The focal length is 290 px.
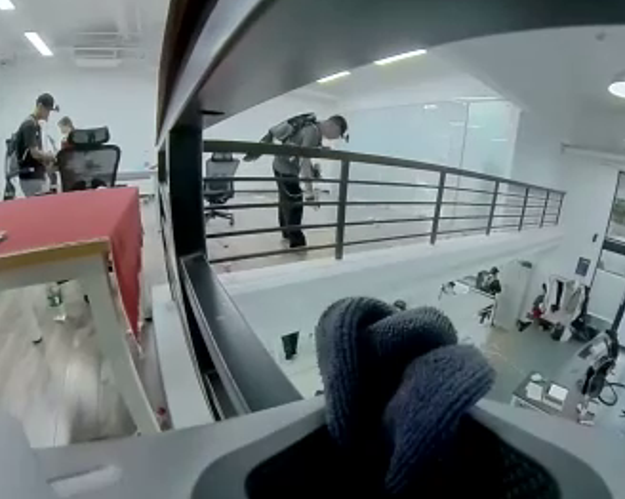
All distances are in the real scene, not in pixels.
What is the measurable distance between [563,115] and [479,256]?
3.512 meters

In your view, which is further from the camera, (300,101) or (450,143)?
(300,101)

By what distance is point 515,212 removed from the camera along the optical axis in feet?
12.636

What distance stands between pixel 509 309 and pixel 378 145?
5.121m

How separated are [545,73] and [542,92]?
0.289 meters

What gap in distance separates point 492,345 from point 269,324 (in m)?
5.105

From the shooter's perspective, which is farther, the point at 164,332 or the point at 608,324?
the point at 608,324

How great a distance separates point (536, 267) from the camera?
5354 mm

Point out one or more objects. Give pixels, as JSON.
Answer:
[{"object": "cloth", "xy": [389, 355]}]

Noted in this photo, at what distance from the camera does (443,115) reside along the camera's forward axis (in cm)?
452.6

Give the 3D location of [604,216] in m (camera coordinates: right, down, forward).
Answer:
(6.000, -0.852, 4.004)

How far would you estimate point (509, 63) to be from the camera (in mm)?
2485

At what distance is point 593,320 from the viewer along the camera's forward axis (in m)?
4.395

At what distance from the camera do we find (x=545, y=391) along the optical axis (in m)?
2.649

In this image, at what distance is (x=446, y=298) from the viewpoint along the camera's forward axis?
3.764 m

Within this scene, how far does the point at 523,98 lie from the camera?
284.7cm

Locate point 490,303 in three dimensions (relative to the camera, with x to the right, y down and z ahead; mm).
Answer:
(2751, 859, 3869)
